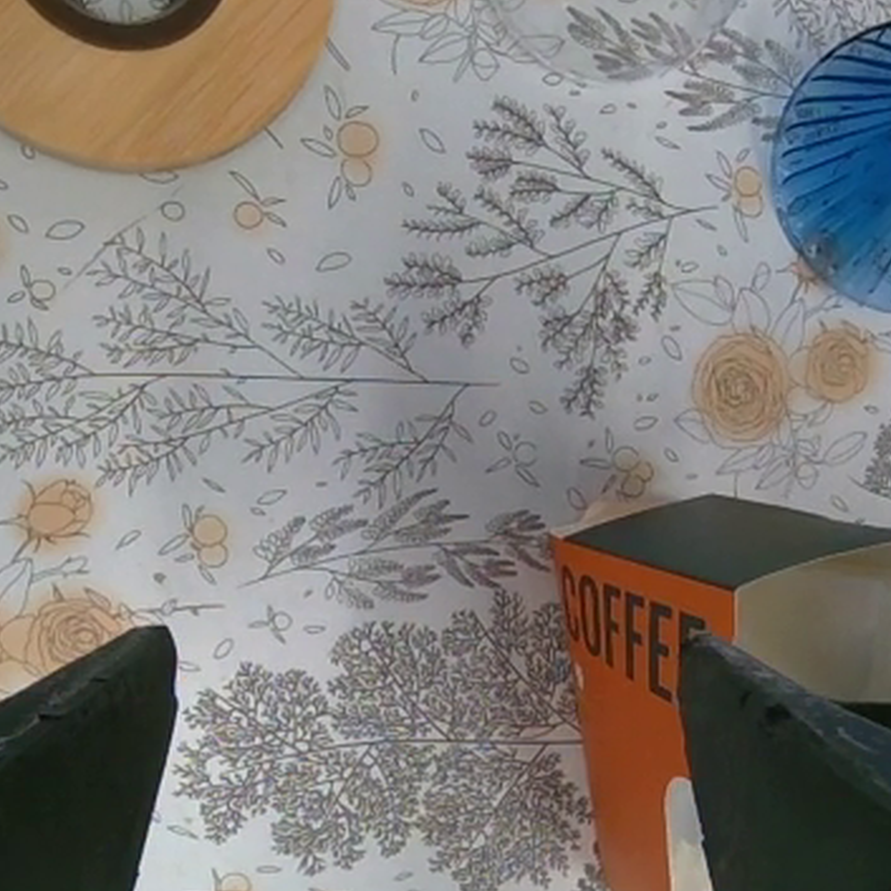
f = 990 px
- How big is the gap between the gripper tips and the orange-and-cream coffee filter box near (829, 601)?
- 118 mm.
